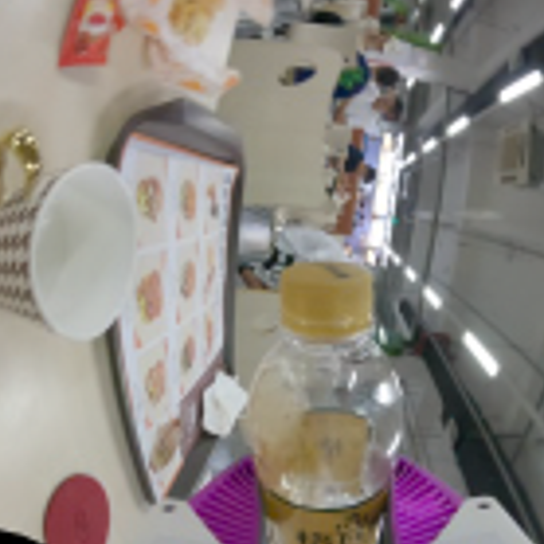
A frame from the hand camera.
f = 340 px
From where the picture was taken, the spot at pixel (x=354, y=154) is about 165.9 in away.
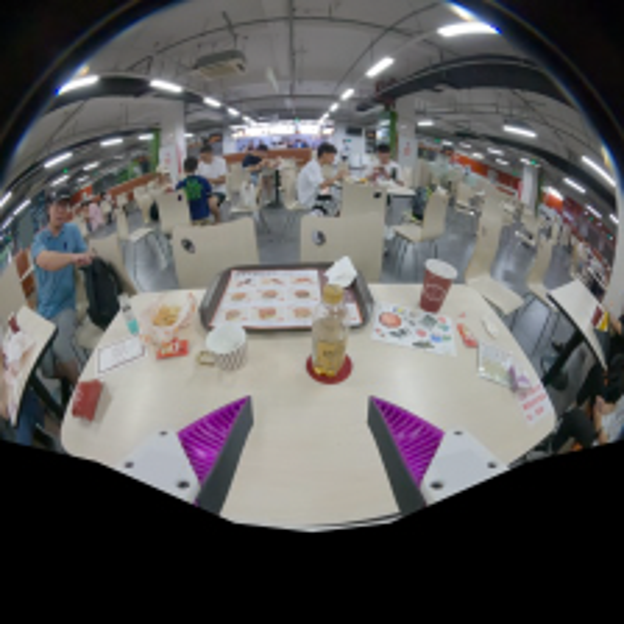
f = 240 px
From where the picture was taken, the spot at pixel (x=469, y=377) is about 17.2 in away.
